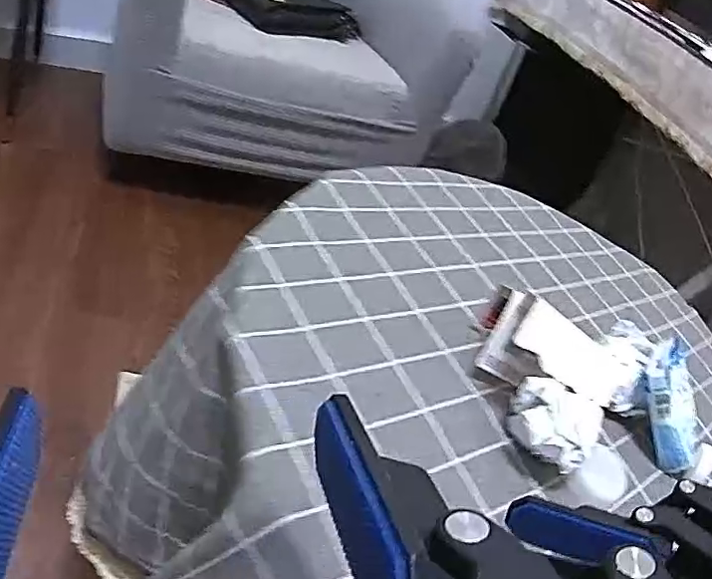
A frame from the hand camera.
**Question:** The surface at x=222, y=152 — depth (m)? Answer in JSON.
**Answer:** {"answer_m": 1.161}

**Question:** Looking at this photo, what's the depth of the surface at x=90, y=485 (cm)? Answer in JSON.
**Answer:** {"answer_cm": 40.9}

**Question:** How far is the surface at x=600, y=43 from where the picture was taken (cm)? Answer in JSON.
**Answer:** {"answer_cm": 132.7}

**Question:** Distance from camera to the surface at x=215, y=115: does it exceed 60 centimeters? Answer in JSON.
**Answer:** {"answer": true}

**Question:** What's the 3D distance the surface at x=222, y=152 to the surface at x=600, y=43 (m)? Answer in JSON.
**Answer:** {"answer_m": 0.952}

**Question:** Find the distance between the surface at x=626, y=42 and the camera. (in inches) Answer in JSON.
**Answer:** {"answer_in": 49.1}

